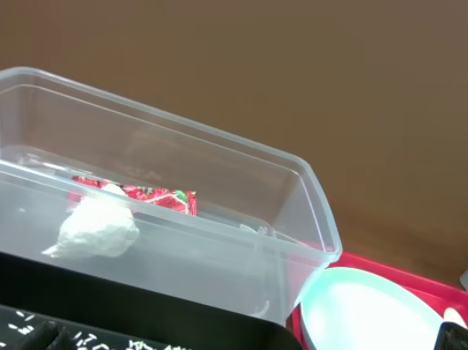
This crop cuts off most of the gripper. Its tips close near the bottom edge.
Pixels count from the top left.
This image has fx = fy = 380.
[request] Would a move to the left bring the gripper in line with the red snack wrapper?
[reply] Yes.
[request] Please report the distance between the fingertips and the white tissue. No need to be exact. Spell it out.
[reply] Nineteen centimetres.
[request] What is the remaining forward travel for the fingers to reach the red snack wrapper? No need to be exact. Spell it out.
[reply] Thirty-two centimetres.
